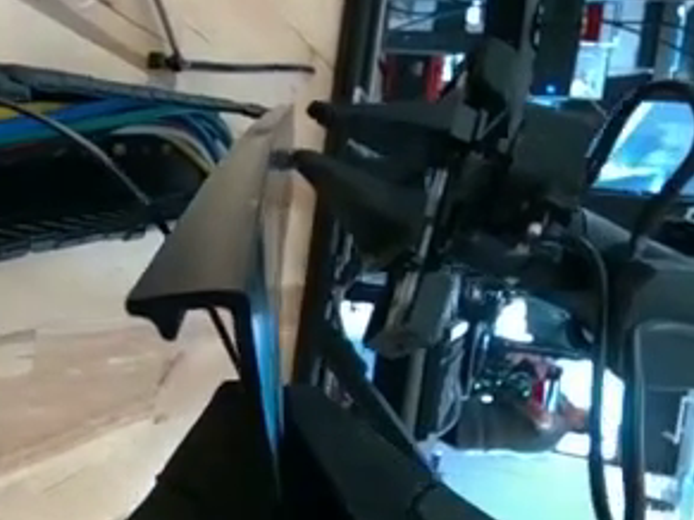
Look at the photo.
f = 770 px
How far back from the lens is the point at (440, 392), in metres?
1.110 meters

depth from camera for the point at (363, 411)
I need it in metres.
0.719 meters

How far away from the viewer does the point at (499, 254) sit, in metres?
0.415 meters

The point at (301, 294) vs the point at (3, 428): is the first one farther from the camera?
yes

Quick one: depth of the point at (168, 48), in metres?
0.370 meters

Distance of the point at (485, 206) from the lens, in metres?
0.414 meters

